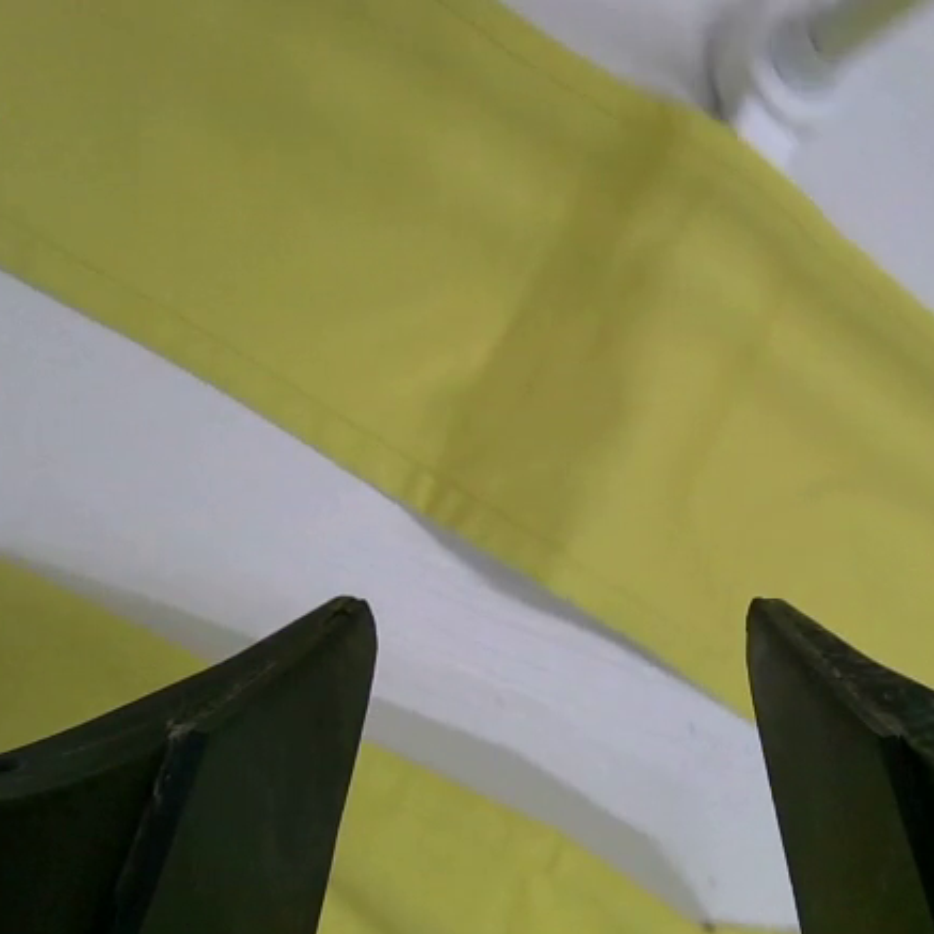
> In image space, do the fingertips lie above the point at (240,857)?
Yes.
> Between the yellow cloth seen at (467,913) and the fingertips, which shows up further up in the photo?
The fingertips are further up in the photo.
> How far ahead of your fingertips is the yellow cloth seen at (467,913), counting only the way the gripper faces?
That'd be 0.4 in.
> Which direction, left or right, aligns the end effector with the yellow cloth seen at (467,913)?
Left, I think.
